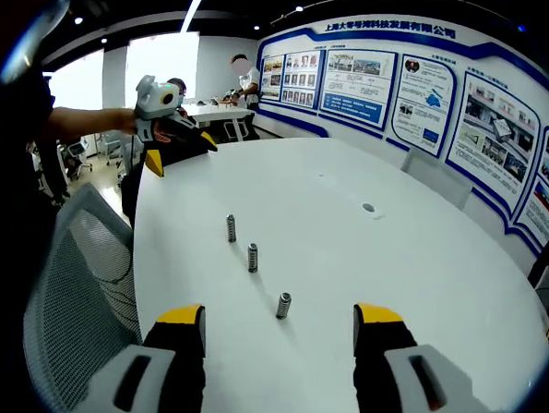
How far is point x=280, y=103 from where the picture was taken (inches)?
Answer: About 143.5 inches.
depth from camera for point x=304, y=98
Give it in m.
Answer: 2.999 metres or so.
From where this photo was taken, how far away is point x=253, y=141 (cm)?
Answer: The camera is 96.6 centimetres from point x=253, y=141.
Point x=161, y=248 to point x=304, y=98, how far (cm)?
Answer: Best guess: 339.8 centimetres.
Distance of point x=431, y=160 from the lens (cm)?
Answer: Close to 75.9 centimetres.
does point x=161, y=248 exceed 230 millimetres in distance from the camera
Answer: yes
